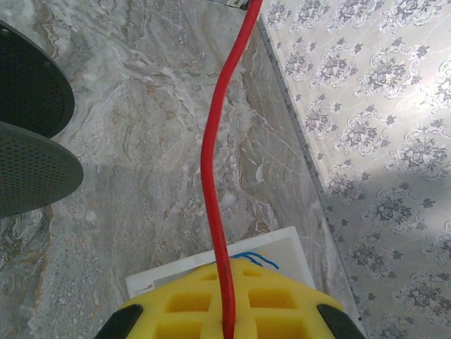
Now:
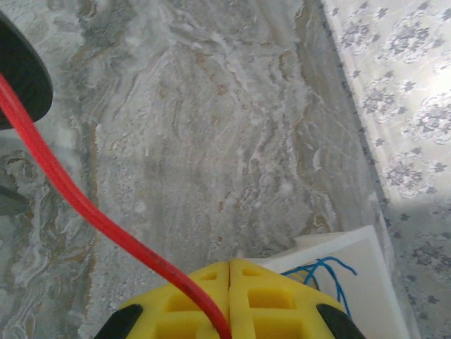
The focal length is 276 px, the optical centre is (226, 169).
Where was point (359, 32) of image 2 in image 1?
[297, 62]
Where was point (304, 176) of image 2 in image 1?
[246, 188]
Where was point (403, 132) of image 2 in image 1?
[336, 146]
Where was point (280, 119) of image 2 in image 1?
[225, 139]
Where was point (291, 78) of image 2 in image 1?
[236, 103]
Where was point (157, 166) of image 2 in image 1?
[108, 181]
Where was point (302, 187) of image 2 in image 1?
[245, 197]
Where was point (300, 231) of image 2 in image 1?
[242, 236]
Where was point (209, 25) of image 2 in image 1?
[160, 61]
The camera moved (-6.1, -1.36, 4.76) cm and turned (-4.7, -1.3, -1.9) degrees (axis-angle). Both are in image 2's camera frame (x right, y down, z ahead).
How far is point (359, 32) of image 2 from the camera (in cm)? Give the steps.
Same point in image 1: (297, 62)
Lens distortion: small
Without the rotation = (297, 62) rotated by (4.7, 1.3, 1.9) degrees = (310, 37)
Disparity in x = 310 - 359 = -49 px
Pixels from centre = 310 - 226 = 84 px
Depth = (focal length × move right - pixels from centre × move ahead) / disparity = (276 × (-6.1) - 84 × 4.76) / (-49) = (-1683.6 - 399.84) / (-49) = -2083.44 / (-49) = 42.5 cm
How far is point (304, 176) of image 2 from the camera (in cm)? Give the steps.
Same point in image 1: (246, 188)
Lens distortion: small
Without the rotation = (246, 188) rotated by (4.7, 1.3, 1.9) degrees = (252, 166)
Disparity in x = 252 - 304 = -52 px
Pixels from centre = 252 - 226 = 26 px
Depth = (focal length × move right - pixels from centre × move ahead) / disparity = (276 × (-6.1) - 26 × 4.76) / (-52) = (-1683.6 - 123.76) / (-52) = -1807.36 / (-52) = 34.8 cm
